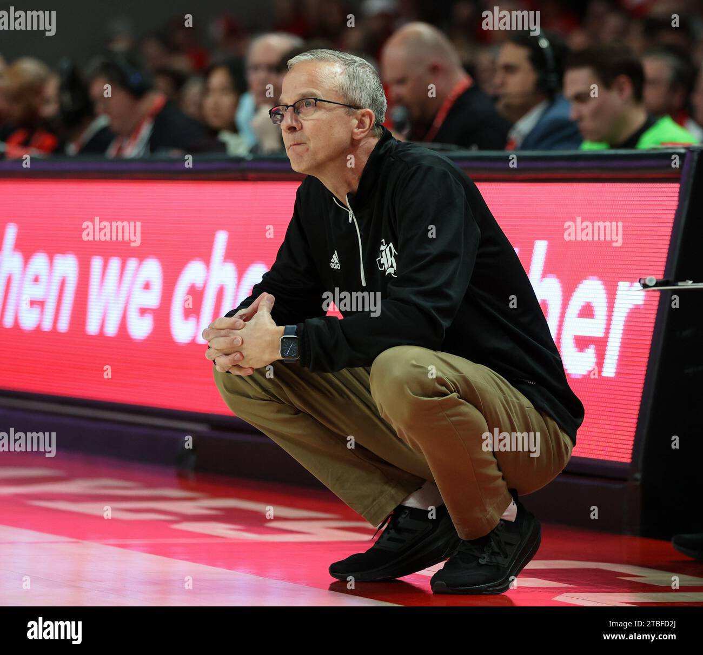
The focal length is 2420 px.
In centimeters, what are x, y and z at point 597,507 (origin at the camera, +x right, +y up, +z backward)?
(89, -65, -877)

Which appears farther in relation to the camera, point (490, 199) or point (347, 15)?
point (347, 15)

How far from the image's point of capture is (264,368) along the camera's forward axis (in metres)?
6.90

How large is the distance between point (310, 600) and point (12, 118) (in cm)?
1430

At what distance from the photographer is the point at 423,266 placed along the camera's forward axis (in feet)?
20.4

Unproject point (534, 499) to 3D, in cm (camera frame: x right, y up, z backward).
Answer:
(69, -65, -916)

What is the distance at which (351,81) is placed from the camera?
6680 millimetres

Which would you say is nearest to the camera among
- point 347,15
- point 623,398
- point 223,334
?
point 223,334

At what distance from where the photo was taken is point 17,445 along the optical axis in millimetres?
11984

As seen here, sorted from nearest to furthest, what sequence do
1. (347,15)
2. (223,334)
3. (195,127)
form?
(223,334) < (195,127) < (347,15)

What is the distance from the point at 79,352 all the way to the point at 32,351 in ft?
1.60

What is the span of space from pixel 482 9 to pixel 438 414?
66.5 feet

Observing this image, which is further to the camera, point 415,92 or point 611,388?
point 415,92

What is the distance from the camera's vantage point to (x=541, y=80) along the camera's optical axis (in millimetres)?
13484

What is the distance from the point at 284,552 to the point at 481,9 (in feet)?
62.0

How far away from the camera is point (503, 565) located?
21.5 ft

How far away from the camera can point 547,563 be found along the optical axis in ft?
25.0

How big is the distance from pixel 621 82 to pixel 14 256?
3.24 m

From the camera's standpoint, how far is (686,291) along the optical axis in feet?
27.9

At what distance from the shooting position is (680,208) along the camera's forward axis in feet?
27.9

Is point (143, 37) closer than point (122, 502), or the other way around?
point (122, 502)

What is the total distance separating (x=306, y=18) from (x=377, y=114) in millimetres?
22192

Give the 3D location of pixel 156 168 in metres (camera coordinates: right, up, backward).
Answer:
(-0.91, 0.74, -11.31)
